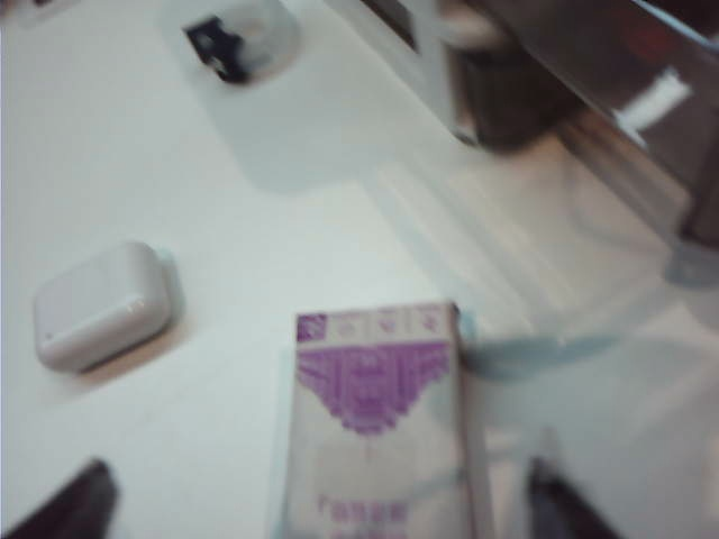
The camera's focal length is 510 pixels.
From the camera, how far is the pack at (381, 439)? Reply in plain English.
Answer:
From the viewpoint of this photo, the pack at (381, 439) is 14.1 cm away.
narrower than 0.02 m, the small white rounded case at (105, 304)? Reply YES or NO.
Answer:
NO.
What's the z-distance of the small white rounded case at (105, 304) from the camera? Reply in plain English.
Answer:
In camera coordinates, the small white rounded case at (105, 304) has a depth of 19.9 cm.
